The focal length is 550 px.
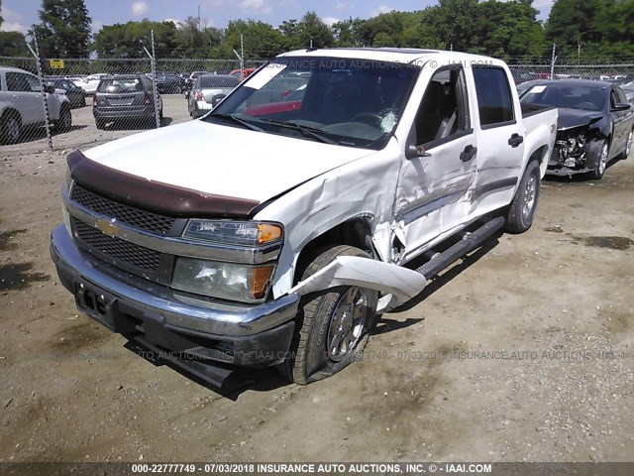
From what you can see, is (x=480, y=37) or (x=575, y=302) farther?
(x=480, y=37)

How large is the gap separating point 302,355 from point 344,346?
47 cm

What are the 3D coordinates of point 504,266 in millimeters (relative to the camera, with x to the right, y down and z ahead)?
(1876, 282, 5457)

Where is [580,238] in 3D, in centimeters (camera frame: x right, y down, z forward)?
(305, 1, 632)

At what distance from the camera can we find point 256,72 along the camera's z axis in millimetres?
4781

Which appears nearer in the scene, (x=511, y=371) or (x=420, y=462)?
(x=420, y=462)

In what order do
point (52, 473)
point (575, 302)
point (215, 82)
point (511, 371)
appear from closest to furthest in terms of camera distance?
point (52, 473) → point (511, 371) → point (575, 302) → point (215, 82)

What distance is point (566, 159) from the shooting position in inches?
352

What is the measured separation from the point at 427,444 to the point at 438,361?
34.3 inches

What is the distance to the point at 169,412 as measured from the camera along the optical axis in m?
3.16

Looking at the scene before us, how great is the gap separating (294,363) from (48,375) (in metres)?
1.61

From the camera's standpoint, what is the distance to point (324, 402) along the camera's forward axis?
3.27m

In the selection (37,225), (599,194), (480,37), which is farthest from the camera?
(480,37)

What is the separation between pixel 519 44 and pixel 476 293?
77.5 meters

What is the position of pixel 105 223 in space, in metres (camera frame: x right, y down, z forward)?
(-1.17, -0.08, 3.02)

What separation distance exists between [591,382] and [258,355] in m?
2.21

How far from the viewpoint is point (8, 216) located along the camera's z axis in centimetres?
654

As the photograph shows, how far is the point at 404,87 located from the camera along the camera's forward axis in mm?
3887

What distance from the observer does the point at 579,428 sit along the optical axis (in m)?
3.07

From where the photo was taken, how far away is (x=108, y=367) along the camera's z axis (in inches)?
141

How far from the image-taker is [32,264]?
514cm

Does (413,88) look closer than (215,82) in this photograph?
Yes

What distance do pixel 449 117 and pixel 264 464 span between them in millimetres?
2992
